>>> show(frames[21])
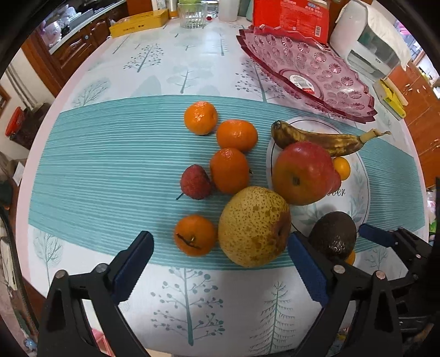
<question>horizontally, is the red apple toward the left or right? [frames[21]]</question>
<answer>right</answer>
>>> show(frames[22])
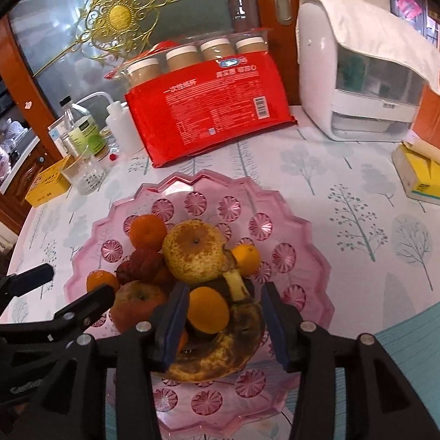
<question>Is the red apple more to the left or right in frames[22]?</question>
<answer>left</answer>
